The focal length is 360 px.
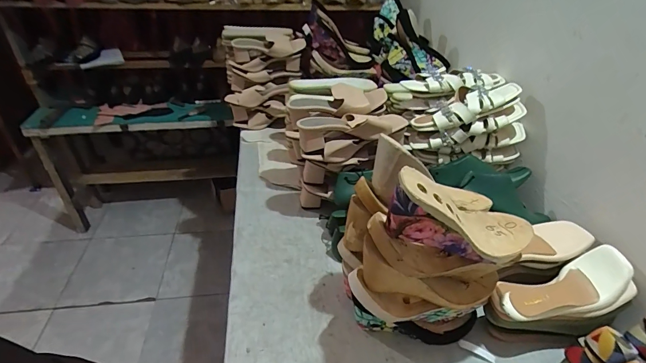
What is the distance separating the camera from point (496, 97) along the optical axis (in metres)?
0.785

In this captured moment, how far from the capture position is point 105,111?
1449 millimetres

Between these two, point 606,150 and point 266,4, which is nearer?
point 606,150

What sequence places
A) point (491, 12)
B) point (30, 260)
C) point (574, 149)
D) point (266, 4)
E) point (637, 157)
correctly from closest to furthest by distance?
point (637, 157)
point (574, 149)
point (491, 12)
point (266, 4)
point (30, 260)

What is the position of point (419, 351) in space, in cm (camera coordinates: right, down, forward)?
(16.4, 29.0, 61.1)

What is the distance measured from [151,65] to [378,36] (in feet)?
2.952

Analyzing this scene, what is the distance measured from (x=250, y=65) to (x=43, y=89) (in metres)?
0.952

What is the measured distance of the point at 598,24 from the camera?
59.2cm

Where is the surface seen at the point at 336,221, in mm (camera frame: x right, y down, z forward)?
(29, 86, 766)

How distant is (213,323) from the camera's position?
144.3 centimetres

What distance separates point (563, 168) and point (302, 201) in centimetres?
57.9

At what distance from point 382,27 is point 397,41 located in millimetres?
147

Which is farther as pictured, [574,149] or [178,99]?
[178,99]

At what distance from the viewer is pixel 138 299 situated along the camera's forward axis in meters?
1.495

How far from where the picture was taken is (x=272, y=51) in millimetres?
1150

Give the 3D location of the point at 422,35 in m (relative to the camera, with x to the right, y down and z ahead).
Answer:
(0.356, -0.524, 1.283)

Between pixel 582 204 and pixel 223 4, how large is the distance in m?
1.291

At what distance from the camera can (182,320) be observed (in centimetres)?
144.7

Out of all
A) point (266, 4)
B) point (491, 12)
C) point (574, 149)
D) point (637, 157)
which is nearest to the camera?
point (637, 157)

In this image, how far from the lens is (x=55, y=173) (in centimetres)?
152.4

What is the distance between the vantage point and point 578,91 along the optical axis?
2.191 ft

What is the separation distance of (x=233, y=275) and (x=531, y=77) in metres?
0.771

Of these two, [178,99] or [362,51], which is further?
[178,99]
